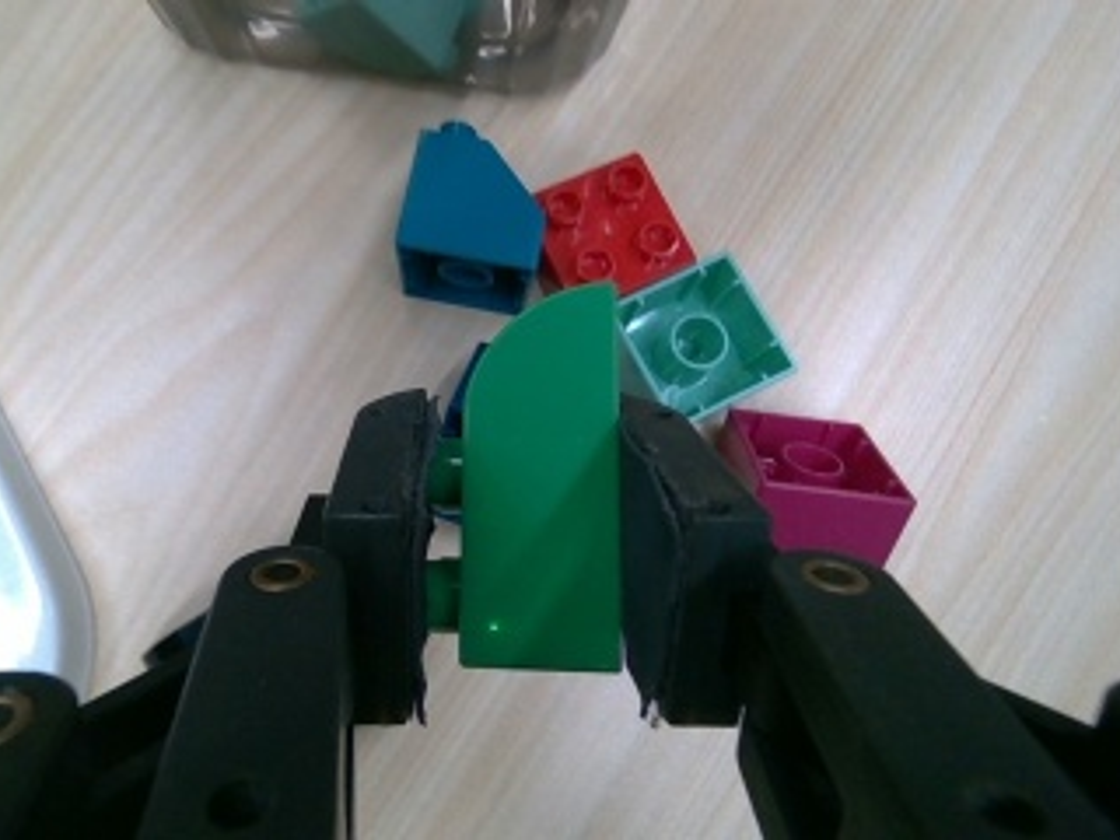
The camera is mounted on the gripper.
Rebuilding this photo as paper cutout layers, should the teal block at x=705, y=348 be placed in front of the green block at x=540, y=537?
Answer: no
Would the green block at x=540, y=537 need a longer hook than the teal block at x=705, y=348 to pull it in to the camera?
Answer: no
